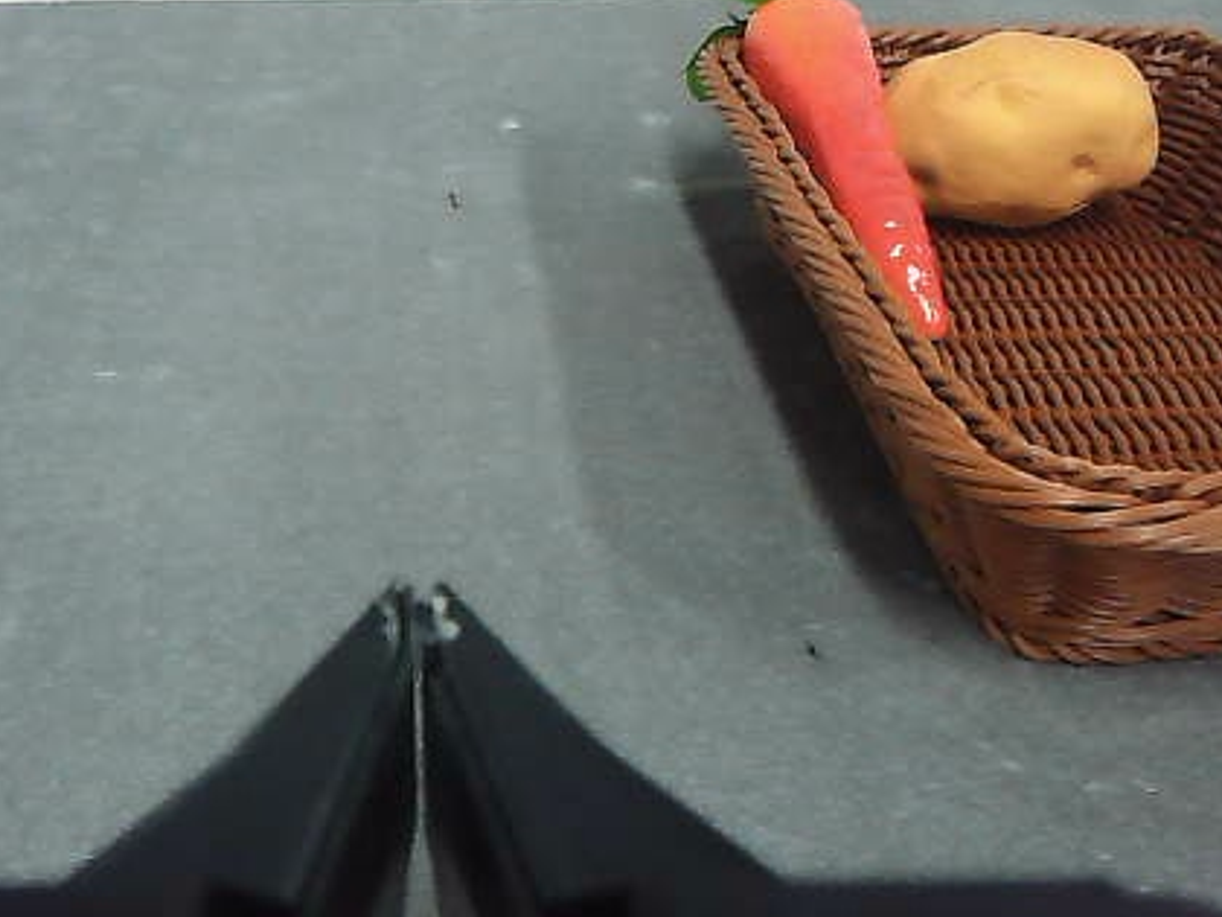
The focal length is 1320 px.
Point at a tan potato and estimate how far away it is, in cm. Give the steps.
Pixel: (1019, 126)
Edge pixels: (994, 33), (1058, 217)
Apparent size = sqrt((1058 - 994)**2 + (217 - 33)**2) = 195 px
Actual size ~ 6.4 cm
Distance from the camera = focal length * actual size / apparent size = 1320 * 6.4 / 195 = 43.3 cm
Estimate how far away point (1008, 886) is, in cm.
5.8
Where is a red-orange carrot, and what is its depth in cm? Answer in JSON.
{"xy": [807, 53], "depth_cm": 42.9}
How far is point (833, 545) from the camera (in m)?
0.32
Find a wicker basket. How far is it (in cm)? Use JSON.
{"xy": [1109, 435], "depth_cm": 34.6}
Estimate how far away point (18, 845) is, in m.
0.25
